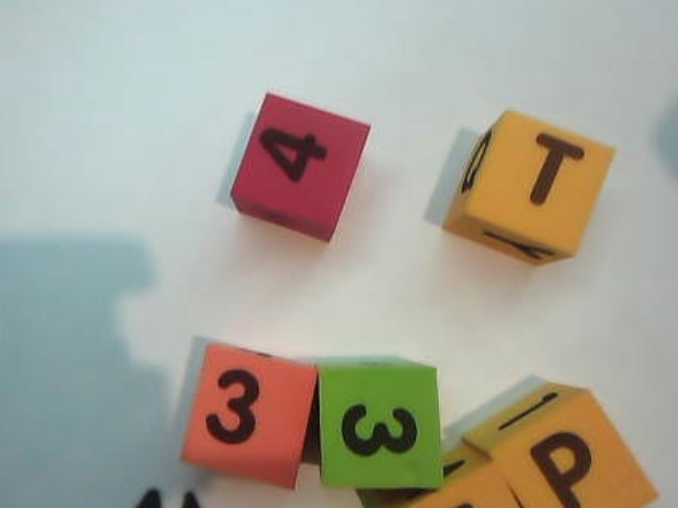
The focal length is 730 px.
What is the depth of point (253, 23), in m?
0.393
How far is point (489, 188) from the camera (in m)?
0.322
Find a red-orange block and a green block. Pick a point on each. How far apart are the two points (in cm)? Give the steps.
Red-orange block: pixel (253, 399), depth ≈ 31.7 cm
Green block: pixel (378, 407), depth ≈ 31.3 cm
Gap in the image plane ≈ 5.4 cm
Depth gap = 31.7 − 31.3 = 0.4 cm
Total distance = √(gap in the image plane² + depth gap²) = √(5.4² + 0.4²) = 5.4 cm
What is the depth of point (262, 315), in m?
0.371
